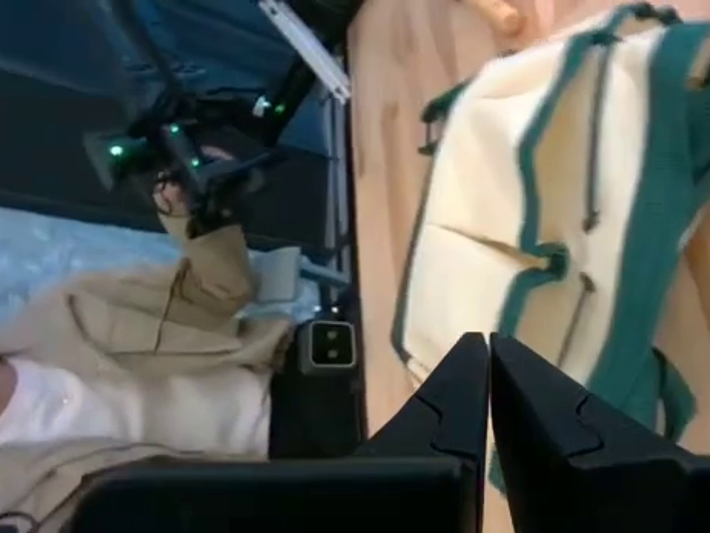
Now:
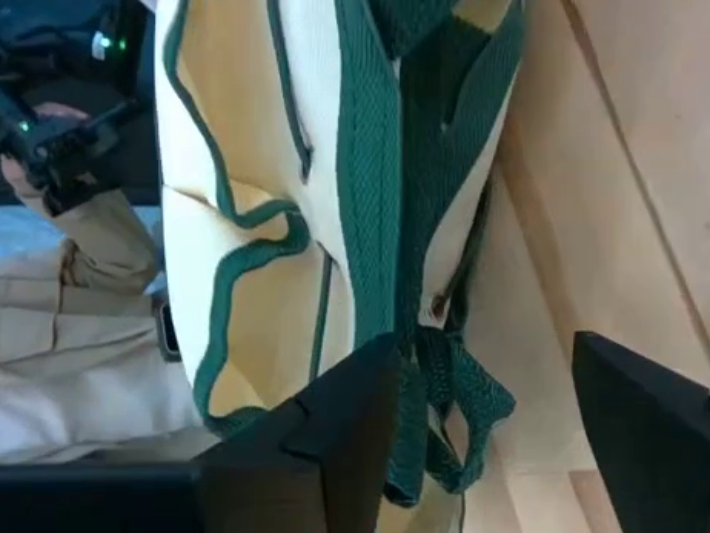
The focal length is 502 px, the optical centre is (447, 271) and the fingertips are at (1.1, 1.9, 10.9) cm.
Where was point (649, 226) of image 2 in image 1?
out of view
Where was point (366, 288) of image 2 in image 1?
[625, 302]
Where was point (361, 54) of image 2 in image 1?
[663, 162]
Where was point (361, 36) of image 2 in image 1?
[669, 150]
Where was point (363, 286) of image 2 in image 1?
[623, 301]
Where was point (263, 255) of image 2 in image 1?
[543, 277]
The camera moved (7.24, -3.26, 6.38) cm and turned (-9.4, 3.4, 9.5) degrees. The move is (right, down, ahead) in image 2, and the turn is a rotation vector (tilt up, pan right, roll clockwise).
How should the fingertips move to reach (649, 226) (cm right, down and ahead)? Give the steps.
Same point in image 1: out of view, so can't triangulate
Depth by eye ≈ 13.2 cm
Right of the camera = (x − centre x) × depth ÷ focal length = (649 − 447) × 13.2 ÷ 502 = 5.3 cm
Down from the camera = (y − centre y) × depth ÷ focal length = (226 − 271) × 13.2 ÷ 502 = -1.2 cm
Offset = (right, down, depth) − fingertips = (5.3, -1.2, 13.2) − (1.1, 1.9, 10.9) = (4.2, -3.1, 2.3) cm
Is that point where the fingertips would close? no
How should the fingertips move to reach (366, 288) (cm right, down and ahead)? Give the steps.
Same point in image 1: (625, 302)
Lens distortion: small
With the camera's turn undone = (625, 302) rotated by (9.4, -3.4, -9.5) degrees = (589, 193)
Parallax in x = 589 − 366 = 223 px
Pixels from centre = 589 − 447 = 142 px
Depth = (focal length × move right − pixels from centre × move ahead) ÷ parallax = (502 × 7.24 − 142 × 6.38) ÷ 223 = (3634.48 − 905.96) ÷ 223 = 2728.52 ÷ 223 = 12.2 cm
Right of the camera = (x − centre x) × depth ÷ focal length = (366 − 447) × 12.2 ÷ 502 = -2.0 cm
Down from the camera = (y − centre y) × depth ÷ focal length = (288 − 271) × 12.2 ÷ 502 = 0.4 cm
Offset = (right, down, depth) − fingertips = (-2.0, 0.4, 12.2) − (1.1, 1.9, 10.9) = (-3.1, -1.5, 1.3) cm
Is that point where the fingertips would close? no
